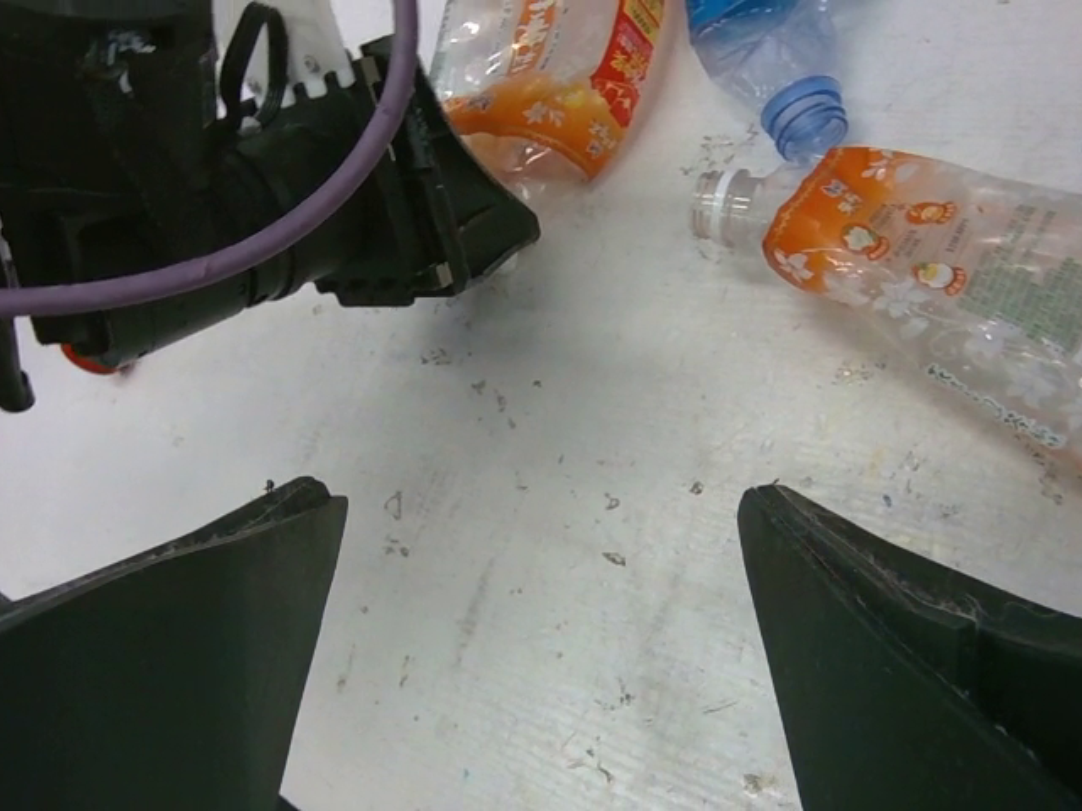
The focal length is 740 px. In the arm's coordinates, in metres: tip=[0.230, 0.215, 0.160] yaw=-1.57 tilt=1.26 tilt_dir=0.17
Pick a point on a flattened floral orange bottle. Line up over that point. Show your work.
Flattened floral orange bottle: pixel (1025, 323)
Where the gripper would land: (736, 577)
Error right in the image: about 0.106 m
Error up in the image: about 0.067 m
Image right, in the arm's axes = (cos(yaw), sin(yaw)) = (cos(-1.57), sin(-1.57)) = (0.001, -1.000)
Image up, in the arm's axes = (-sin(yaw), cos(yaw)) = (1.000, 0.001)
Move = error right * image right + error up * image up = 0.106 * (0.001, -1.000) + 0.067 * (1.000, 0.001) = (0.067, -0.106) m
Target = tip + move = (0.230, 0.215) + (0.067, -0.106) = (0.297, 0.109) m
Distance to move = sqrt(0.067^2 + (-0.106)^2) = 0.125 m
Lined up to begin with (within 0.02 m)? 0.125 >= 0.02, so no
